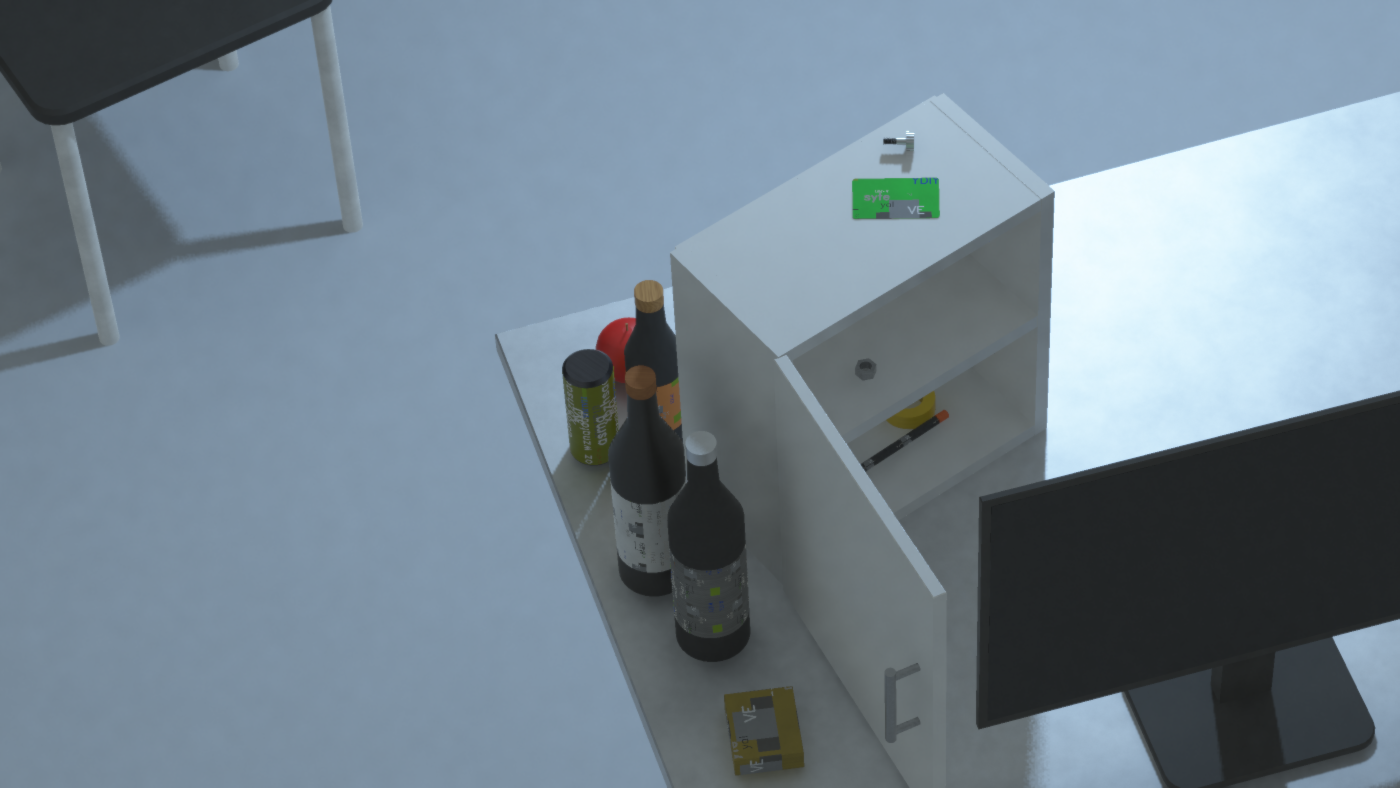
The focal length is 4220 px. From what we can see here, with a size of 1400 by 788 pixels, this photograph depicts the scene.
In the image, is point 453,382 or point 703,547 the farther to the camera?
point 453,382

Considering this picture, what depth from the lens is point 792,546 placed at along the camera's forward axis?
422.4 centimetres

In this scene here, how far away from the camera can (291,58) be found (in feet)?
20.111

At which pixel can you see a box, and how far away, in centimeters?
(764,730), 417.5 centimeters

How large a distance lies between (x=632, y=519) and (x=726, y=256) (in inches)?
11.60

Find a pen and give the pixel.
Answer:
(905, 440)

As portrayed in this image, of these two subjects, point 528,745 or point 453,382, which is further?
point 453,382

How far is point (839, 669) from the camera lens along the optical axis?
4.231 m

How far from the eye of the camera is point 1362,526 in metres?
4.020

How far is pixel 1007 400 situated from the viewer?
4.451 m

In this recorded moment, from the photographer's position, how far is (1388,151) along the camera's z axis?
15.368 ft

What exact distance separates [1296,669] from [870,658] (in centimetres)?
44.3

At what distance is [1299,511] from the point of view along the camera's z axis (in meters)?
3.973

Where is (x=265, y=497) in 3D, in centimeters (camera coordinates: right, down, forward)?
(-57.6, 13.7, 559.8)

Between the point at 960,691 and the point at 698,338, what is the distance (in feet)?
1.450

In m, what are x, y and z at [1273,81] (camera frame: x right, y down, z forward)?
(0.817, -0.445, 6.018)

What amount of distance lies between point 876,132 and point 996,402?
0.373 m

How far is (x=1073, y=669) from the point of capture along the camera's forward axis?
4060mm

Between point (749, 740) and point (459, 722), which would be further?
point (459, 722)
